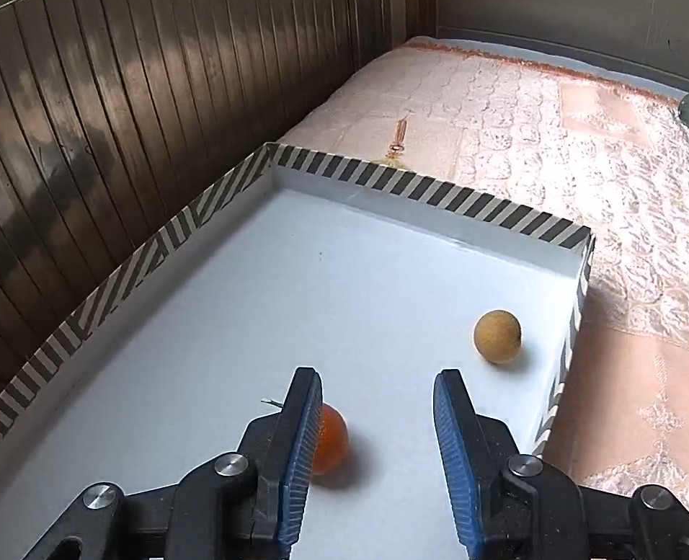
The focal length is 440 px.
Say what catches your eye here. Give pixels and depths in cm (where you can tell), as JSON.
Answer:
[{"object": "brown pear", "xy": [499, 338], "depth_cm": 19.1}, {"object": "orange", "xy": [329, 437]}, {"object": "tray", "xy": [425, 194], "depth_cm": 26.2}]

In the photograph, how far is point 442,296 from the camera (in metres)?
0.239

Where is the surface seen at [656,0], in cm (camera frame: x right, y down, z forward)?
(49.4, -45.6, 47.5)

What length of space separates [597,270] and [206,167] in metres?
0.332

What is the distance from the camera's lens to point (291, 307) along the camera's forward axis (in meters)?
0.243

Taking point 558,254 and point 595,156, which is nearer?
point 558,254

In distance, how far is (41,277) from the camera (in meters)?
0.254

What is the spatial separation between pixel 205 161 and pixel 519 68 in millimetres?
401

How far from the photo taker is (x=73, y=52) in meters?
0.224

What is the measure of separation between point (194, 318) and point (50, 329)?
0.131m

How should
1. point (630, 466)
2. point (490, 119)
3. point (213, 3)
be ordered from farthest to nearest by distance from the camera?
point (490, 119) → point (213, 3) → point (630, 466)

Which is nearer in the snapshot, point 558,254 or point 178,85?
point 558,254

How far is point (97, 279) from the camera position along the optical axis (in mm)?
303

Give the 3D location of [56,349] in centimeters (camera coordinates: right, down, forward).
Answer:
(-15.1, 3.6, 19.5)

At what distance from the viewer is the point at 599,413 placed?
18.0 cm

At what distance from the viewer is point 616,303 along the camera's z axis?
22.4 centimetres

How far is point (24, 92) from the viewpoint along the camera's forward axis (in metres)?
0.202

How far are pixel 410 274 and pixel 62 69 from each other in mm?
261
